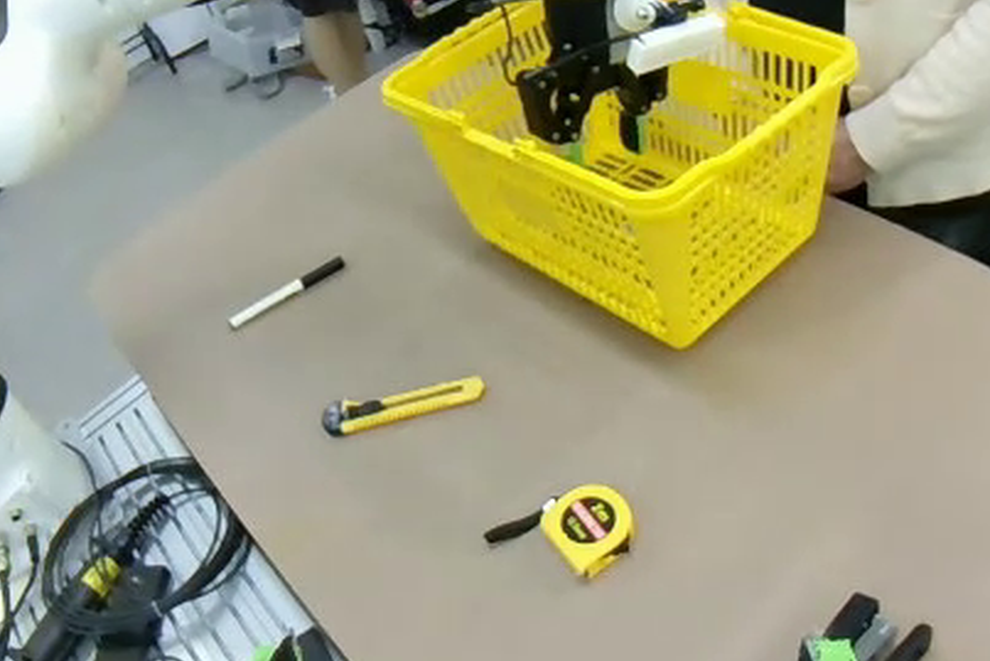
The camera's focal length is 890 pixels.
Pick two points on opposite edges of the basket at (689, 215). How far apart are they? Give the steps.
Physical size: about 38.5 cm
Opposite edges: (384, 97), (820, 206)
Size in pixels = sqrt((820 - 384)^2 + (206 - 97)^2) = 449 px
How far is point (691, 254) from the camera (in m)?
0.629
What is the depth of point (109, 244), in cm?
285.9
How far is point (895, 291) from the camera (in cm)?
71.0
